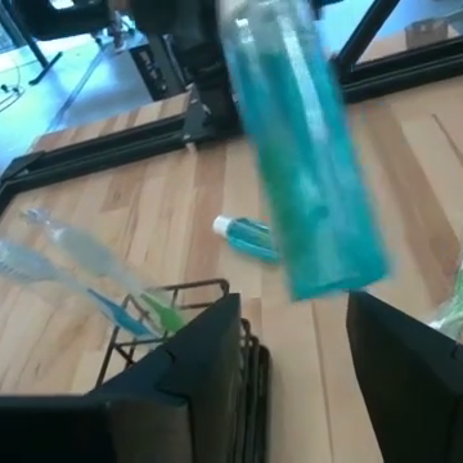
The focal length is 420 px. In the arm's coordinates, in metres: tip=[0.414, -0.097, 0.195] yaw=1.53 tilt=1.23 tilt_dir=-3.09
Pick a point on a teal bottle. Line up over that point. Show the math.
Teal bottle: pixel (291, 107)
Spot straight below the gripper: below the image
Gap right in the image ≈ 0.011 m
Gap up in the image ≈ 0.011 m
Image right, in the arm's axes = (cos(yaw), sin(yaw)) = (cos(1.53), sin(1.53)) = (0.041, 0.999)
Image up, in the arm's axes = (-sin(yaw), cos(yaw)) = (-0.999, 0.041)
Move = gap right × image right + gap up × image up = 0.011 × (0.041, 0.999) + 0.011 × (-0.999, 0.041) = (-0.011, 0.011) m
Goal = tip + move = (0.414, -0.097) + (-0.011, 0.011) = (0.403, -0.086) m
Length of the move = √((-0.011)² + 0.011²) = 0.016 m
Lined up already (within 0.02 m)? 0.016 < 0.02, so yes
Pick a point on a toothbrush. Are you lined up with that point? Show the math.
Toothbrush: pixel (91, 255)
Spot straight below the gripper: below the image
Gap right in the image ≈ -0.098 m
Gap up in the image ≈ 0.071 m
Image right, in the arm's axes = (cos(yaw), sin(yaw)) = (cos(1.53), sin(1.53)) = (0.041, 0.999)
Image up, in the arm's axes = (-sin(yaw), cos(yaw)) = (-0.999, 0.041)
Move = gap right × image right + gap up × image up = -0.098 × (0.041, 0.999) + 0.071 × (-0.999, 0.041) = (-0.075, -0.095) m
Goal = tip + move = (0.414, -0.097) + (-0.075, -0.095) = (0.339, -0.192) m
Length of the move = √((-0.075)² + (-0.095)²) = 0.121 m
Lined up (within 0.02 m)? 0.121 ≥ 0.02, so no
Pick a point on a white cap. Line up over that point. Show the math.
White cap: pixel (223, 220)
Spot straight below the gripper: below the image
Gap right in the image ≈ -0.096 m
Gap up in the image ≈ 0.267 m
Image right, in the arm's axes = (cos(yaw), sin(yaw)) = (cos(1.53), sin(1.53)) = (0.041, 0.999)
Image up, in the arm's axes = (-sin(yaw), cos(yaw)) = (-0.999, 0.041)
Move = gap right × image right + gap up × image up = -0.096 × (0.041, 0.999) + 0.267 × (-0.999, 0.041) = (-0.271, -0.085) m
Goal = tip + move = (0.414, -0.097) + (-0.271, -0.085) = (0.143, -0.182) m
Length of the move = √((-0.271)² + (-0.085)²) = 0.284 m
Lined up already (within 0.02 m)? 0.284 ≥ 0.02, so no
